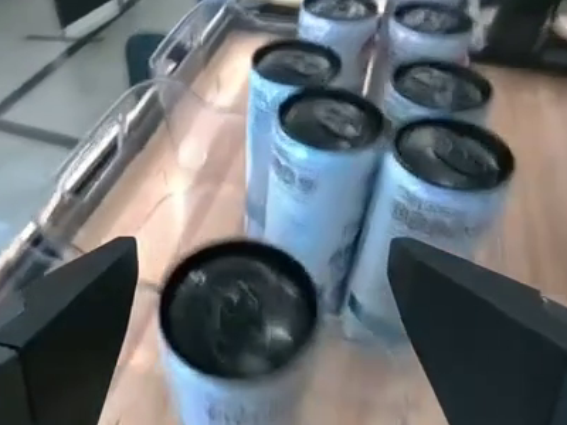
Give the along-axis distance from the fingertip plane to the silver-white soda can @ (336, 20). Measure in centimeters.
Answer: Around 23.6 cm forward.
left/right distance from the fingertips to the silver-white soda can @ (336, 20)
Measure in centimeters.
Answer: My estimate is 6.3 cm right.
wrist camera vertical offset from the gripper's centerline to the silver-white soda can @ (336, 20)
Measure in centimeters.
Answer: Target offset 5.1 cm up.
